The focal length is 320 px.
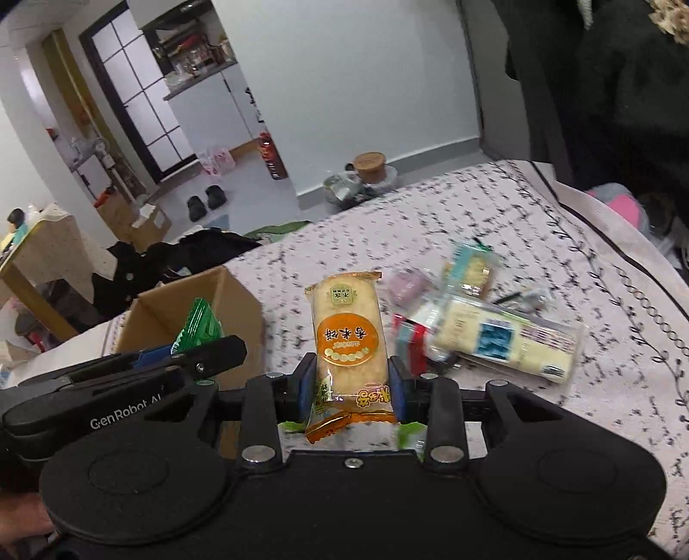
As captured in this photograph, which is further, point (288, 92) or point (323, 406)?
point (288, 92)

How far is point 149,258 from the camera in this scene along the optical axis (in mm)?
1375

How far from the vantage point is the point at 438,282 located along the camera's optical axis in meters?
0.327

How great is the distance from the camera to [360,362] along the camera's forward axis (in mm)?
133

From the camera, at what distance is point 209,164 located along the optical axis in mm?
2142

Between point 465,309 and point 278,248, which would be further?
point 278,248

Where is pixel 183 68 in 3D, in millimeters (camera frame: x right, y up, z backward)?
(-1364, 1738, -1893)

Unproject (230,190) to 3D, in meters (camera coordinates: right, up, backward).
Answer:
(-0.788, 0.601, -1.904)

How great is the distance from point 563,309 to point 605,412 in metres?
0.109

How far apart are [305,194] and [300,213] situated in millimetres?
86

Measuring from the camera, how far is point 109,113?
6.781 feet

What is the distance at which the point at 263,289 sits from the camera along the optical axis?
0.429 m

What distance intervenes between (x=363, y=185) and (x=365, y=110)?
327 millimetres

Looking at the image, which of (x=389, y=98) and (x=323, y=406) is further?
(x=389, y=98)

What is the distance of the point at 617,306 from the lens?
23.0 cm

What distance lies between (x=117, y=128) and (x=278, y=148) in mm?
2320

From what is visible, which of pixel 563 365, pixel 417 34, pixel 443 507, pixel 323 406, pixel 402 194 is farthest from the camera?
pixel 417 34

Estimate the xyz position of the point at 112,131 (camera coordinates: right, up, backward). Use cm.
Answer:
(-231.1, 146.7, -218.8)

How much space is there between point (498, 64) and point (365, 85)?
1.792ft

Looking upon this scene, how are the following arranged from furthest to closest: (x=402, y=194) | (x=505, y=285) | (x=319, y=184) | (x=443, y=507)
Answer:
(x=319, y=184) → (x=402, y=194) → (x=505, y=285) → (x=443, y=507)

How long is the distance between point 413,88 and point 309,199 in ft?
2.238

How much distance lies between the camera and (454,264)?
1.016 feet

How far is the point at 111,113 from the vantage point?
2.080 metres
